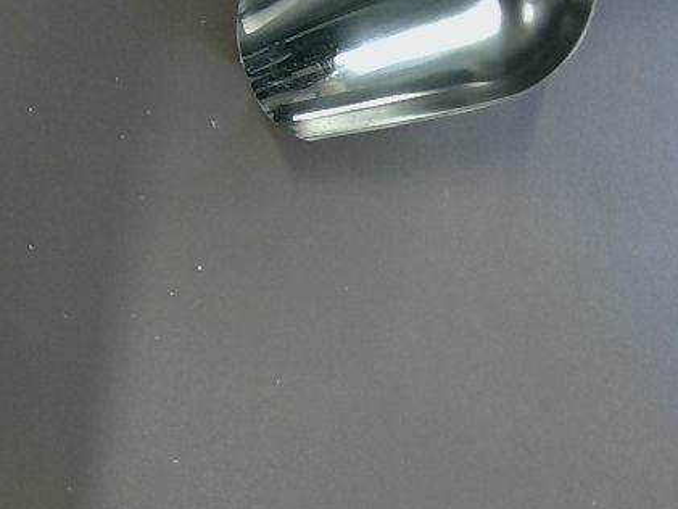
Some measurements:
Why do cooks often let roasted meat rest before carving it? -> Resting helps the meat hold on to its juices when it is cut.
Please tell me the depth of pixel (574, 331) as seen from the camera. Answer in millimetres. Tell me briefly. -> The range from the camera to pixel (574, 331) is 350 millimetres.
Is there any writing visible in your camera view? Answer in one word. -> No
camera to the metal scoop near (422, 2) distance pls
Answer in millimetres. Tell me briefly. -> The metal scoop near (422, 2) is at a depth of 305 millimetres.
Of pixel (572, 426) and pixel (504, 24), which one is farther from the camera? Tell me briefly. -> Of the two, pixel (504, 24) and pixel (572, 426), the farther is pixel (572, 426).
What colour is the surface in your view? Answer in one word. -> Grey
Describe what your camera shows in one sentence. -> A shiny metal scoop comes in from the top of the view, above a plain grey surface dotted with a few small pale specks.
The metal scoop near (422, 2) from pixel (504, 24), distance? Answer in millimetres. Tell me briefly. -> Pixel (504, 24) lies at a distance from the metal scoop near (422, 2) of about 36 millimetres.
